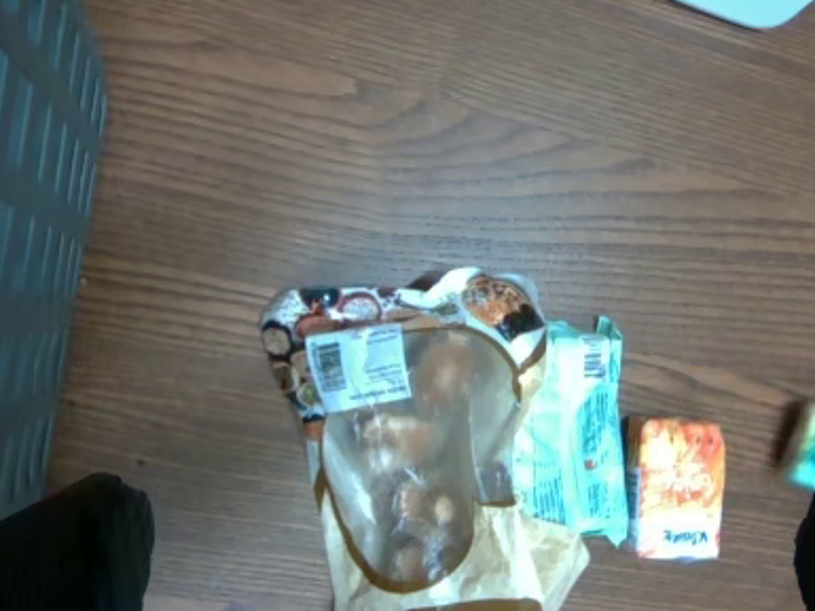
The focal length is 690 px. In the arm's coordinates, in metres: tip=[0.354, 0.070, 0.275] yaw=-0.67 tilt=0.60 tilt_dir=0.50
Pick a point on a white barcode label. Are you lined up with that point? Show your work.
White barcode label: pixel (354, 358)
Spot straight below the gripper: (331, 388)
Error right in the picture ≈ 0.010 m
Error up in the picture ≈ 0.015 m
Picture right, in the arm's axes = (cos(yaw), sin(yaw)) = (cos(-0.67), sin(-0.67)) = (0.784, -0.621)
Picture up, in the arm's axes = (-sin(yaw), cos(yaw)) = (0.621, 0.784)
Move = error right * picture right + error up * picture up = 0.010 * (0.784, -0.621) + 0.015 * (0.621, 0.784) = (0.017, 0.006) m
Goal = tip + move = (0.354, 0.070) + (0.017, 0.006) = (0.371, 0.076) m
Distance to move = sqrt(0.017^2 + 0.006^2) = 0.018 m
Lined up (within 0.02 m)? 0.018 < 0.02, so yes
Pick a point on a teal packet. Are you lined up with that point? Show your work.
Teal packet: pixel (566, 445)
Spot straight below the gripper: (331, 388)
Error right in the picture ≈ 0.127 m
Error up in the picture ≈ -0.032 m
Picture right, in the arm's axes = (cos(yaw), sin(yaw)) = (cos(-0.67), sin(-0.67)) = (0.784, -0.621)
Picture up, in the arm's axes = (-sin(yaw), cos(yaw)) = (0.621, 0.784)
Move = error right * picture right + error up * picture up = 0.127 * (0.784, -0.621) + (-0.032) * (0.621, 0.784) = (0.080, -0.104) m
Goal = tip + move = (0.354, 0.070) + (0.080, -0.104) = (0.434, -0.034) m
Distance to move = sqrt(0.080^2 + (-0.104)^2) = 0.131 m
Lined up (within 0.02 m)? 0.131 >= 0.02, so no
